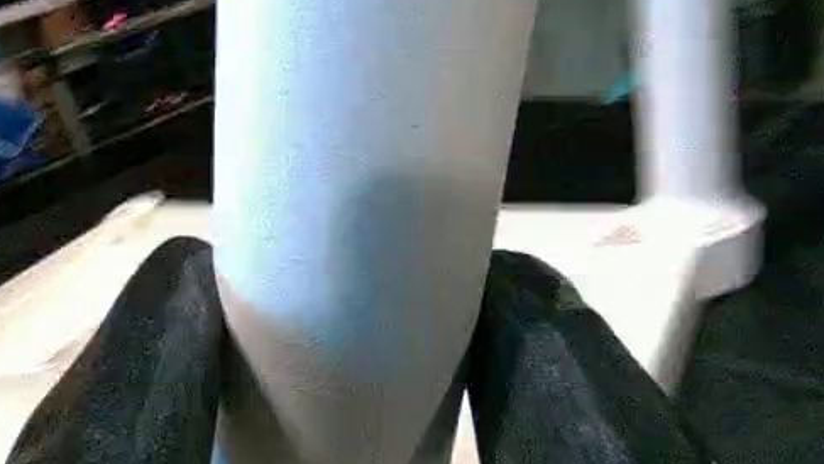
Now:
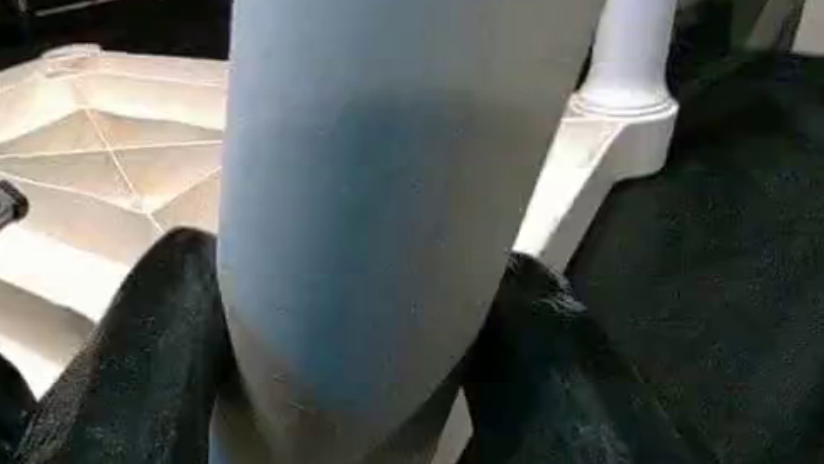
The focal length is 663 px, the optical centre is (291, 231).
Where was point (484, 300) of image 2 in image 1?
on the gripper
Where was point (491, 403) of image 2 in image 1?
on the gripper
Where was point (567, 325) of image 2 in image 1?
on the gripper
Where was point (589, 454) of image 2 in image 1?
on the gripper
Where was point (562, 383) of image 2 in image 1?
on the gripper
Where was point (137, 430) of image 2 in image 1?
on the gripper
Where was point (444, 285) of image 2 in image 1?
on the gripper
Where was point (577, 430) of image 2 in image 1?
on the gripper
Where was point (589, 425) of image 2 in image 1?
on the gripper
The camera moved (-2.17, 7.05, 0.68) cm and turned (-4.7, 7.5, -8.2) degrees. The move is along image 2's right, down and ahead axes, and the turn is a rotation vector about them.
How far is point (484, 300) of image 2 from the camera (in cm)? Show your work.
Same point in image 1: it moves with the camera, so can't triangulate
Estimated depth: about 8.3 cm
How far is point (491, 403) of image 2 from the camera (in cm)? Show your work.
Same point in image 1: it moves with the camera, so can't triangulate
Estimated depth: about 8.8 cm
